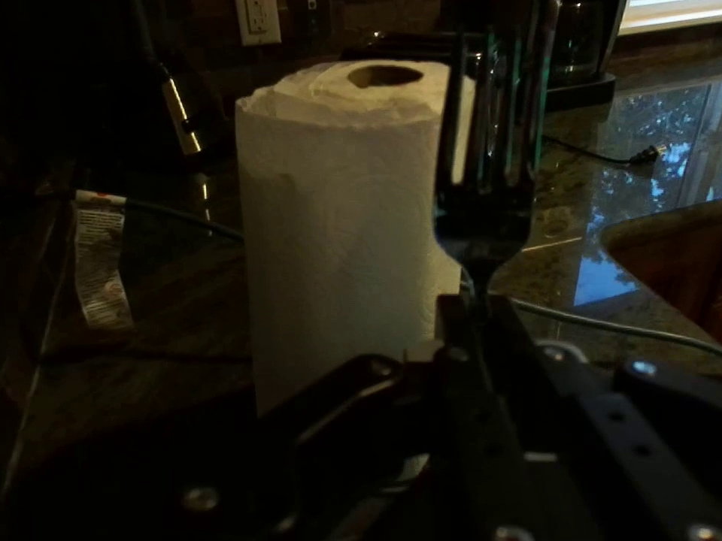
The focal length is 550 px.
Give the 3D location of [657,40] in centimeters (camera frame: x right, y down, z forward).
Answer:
(71.7, -55.8, 132.4)

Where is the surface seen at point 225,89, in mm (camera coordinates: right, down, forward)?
(-264, -352, 1081)

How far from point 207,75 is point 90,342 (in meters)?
0.65

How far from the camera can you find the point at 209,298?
0.63 metres

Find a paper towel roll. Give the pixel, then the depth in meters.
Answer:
(344, 226), 0.284 meters

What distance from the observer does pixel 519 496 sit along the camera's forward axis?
0.07 m

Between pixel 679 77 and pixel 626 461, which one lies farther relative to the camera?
pixel 679 77

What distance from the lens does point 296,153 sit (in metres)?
0.27

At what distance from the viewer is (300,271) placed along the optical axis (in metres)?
0.31

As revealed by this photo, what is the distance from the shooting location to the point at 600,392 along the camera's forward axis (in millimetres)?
106

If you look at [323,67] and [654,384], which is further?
[323,67]

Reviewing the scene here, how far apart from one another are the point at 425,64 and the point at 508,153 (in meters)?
0.19

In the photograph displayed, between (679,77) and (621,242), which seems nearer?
(621,242)

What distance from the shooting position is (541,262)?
2.074 feet

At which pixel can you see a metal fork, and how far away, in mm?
(485, 213), 153 mm

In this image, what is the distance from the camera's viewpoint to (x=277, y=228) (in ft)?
0.98

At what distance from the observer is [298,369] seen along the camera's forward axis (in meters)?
0.35

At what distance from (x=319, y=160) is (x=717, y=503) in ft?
0.72

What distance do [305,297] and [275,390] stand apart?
97 millimetres
